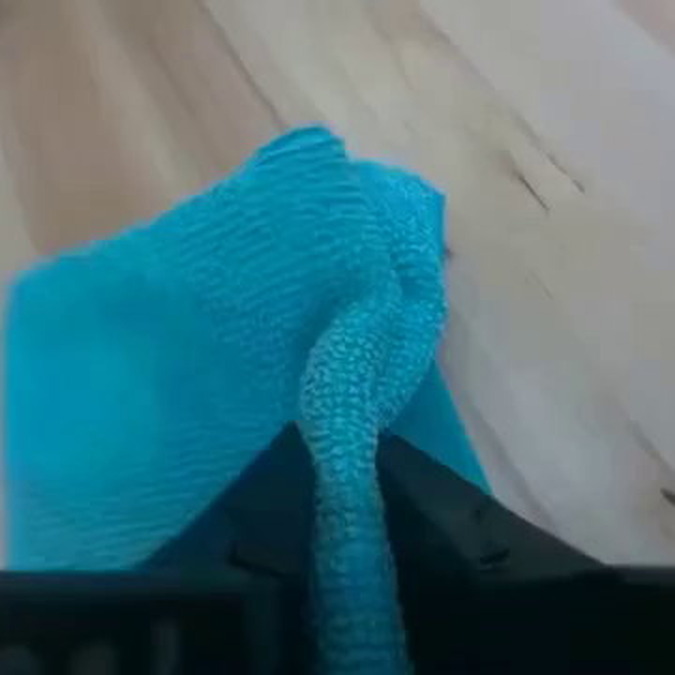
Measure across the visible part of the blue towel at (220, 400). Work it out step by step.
Real span ≈ 9.9 cm
Edge pixels: (2, 400), (445, 400)
Apparent span = 445 − 2 = 443 px
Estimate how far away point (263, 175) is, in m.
0.129
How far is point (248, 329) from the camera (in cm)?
12.4
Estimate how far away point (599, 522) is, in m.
0.117
